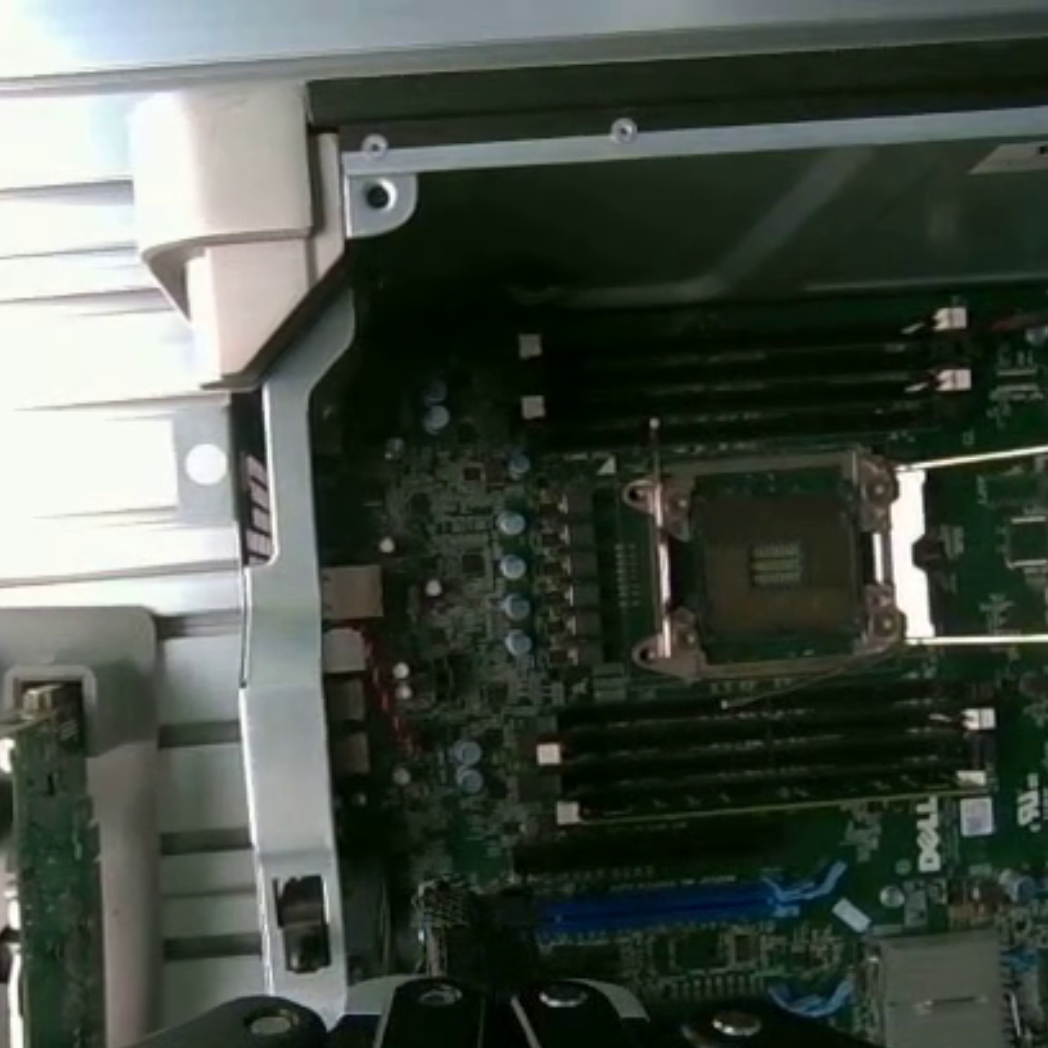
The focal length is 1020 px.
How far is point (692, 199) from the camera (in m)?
0.243
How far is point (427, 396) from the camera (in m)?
0.347
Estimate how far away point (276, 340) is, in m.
0.207
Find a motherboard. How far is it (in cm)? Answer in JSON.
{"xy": [746, 640], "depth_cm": 35.1}
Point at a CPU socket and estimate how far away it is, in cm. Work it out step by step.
Position in the image: (769, 545)
Opposite edges: (656, 571), (890, 558)
Span in pixels = √((890 - 656)² + (571 - 558)²) = 234 px
Actual span ≈ 8.1 cm
Depth = focal length × actual span / span in pixels = 1020 × 8.1 / 234 = 35.3 cm
